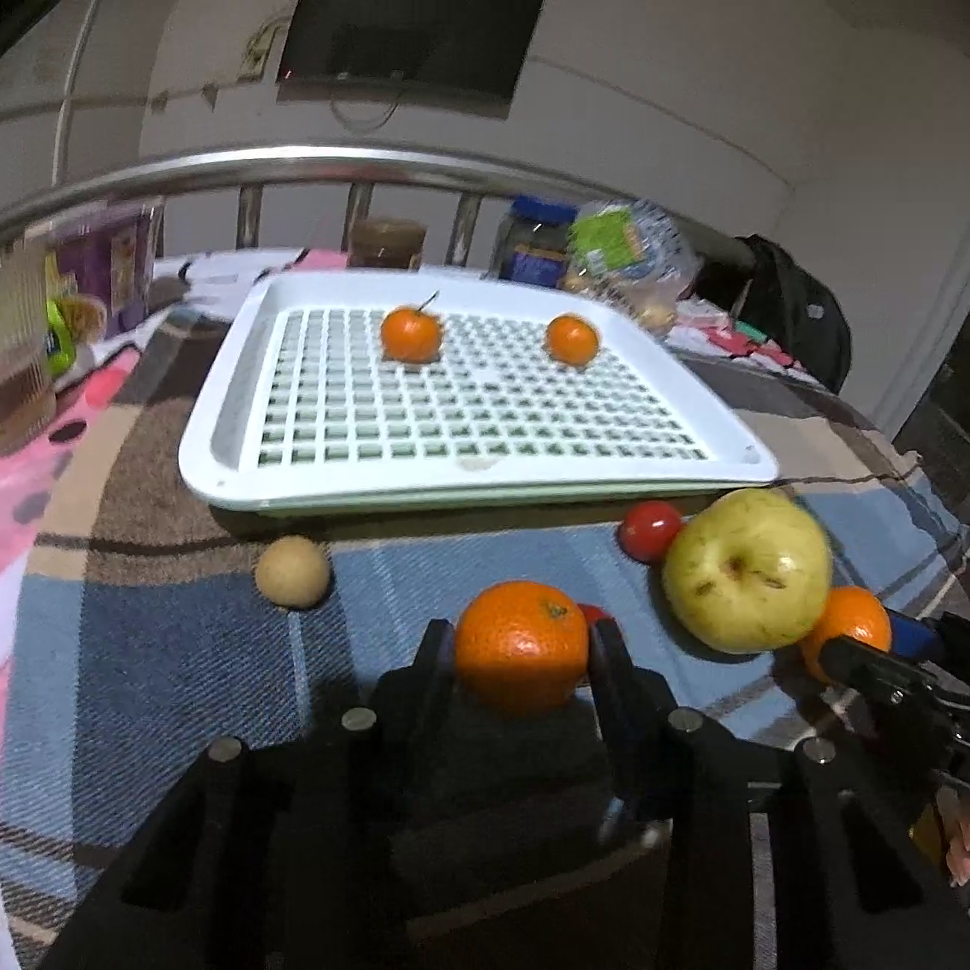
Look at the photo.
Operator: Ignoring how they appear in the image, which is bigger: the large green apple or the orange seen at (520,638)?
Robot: The large green apple.
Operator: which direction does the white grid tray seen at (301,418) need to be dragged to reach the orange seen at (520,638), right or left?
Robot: Right.
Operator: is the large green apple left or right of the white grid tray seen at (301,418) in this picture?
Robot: Right.
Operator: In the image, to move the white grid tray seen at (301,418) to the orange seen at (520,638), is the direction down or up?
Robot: Down.
